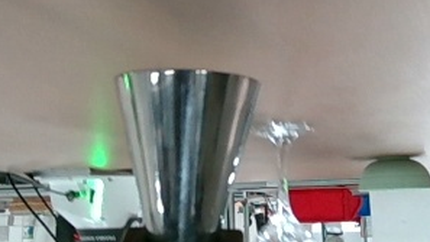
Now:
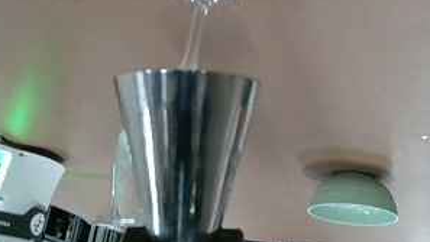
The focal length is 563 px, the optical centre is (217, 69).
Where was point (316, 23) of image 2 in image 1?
[366, 129]
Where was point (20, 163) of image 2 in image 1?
[111, 186]
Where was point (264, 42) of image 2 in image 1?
[324, 136]
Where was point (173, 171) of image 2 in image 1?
moved
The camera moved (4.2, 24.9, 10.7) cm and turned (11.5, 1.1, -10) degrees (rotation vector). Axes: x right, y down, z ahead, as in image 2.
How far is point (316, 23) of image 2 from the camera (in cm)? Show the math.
Match in image 1: (366, 129)
Lens distortion: small
Without the rotation = (366, 129) rotated by (-11.5, -1.1, 10) degrees = (338, 272)
Shift in y = 272 − 23 = 249 px
Pixels from centre = 272 − 69 = 203 px
Depth = (focal length × move down − pixels from centre × move ahead) / shift = (563 × 24.9 − 203 × 10.7) / 249 = (14018.7 − 2172.1) / 249 = 11846.6 / 249 = 47.6 cm
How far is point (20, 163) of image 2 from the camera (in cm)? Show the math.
Match in image 1: (111, 186)
Lens distortion: small
Without the rotation = (111, 186) rotated by (-11.5, -1.1, 10) degrees = (63, 288)
Shift in y = 288 − 163 = 125 px
Pixels from centre = 288 − 69 = 219 px
Depth = (focal length × move down − pixels from centre × move ahead) / shift = (563 × 24.9 − 219 × 10.7) / 125 = (14018.7 − 2343.3) / 125 = 11675.4 / 125 = 93.4 cm
